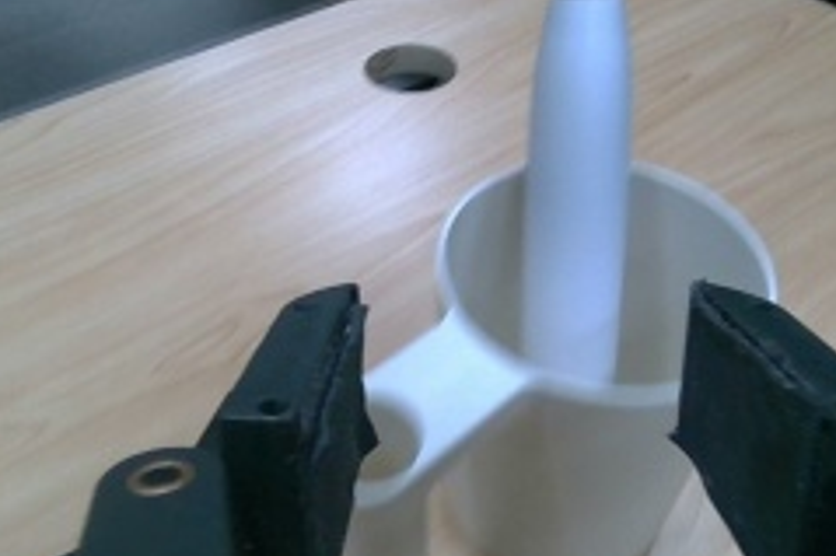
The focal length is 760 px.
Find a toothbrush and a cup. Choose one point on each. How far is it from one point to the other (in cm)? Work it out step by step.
Toothbrush: at (575, 208), depth ≈ 16.5 cm
Cup: at (543, 449), depth ≈ 16.3 cm
Difference across the image ≈ 5.2 cm
Depth difference = 16.5 − 16.3 = 0.2 cm
Total distance = √(difference across the image² + depth difference²) = √(5.2² + 0.2²) = 5.2 cm
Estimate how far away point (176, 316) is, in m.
0.28
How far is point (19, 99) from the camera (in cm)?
148.5
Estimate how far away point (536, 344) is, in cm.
17.6
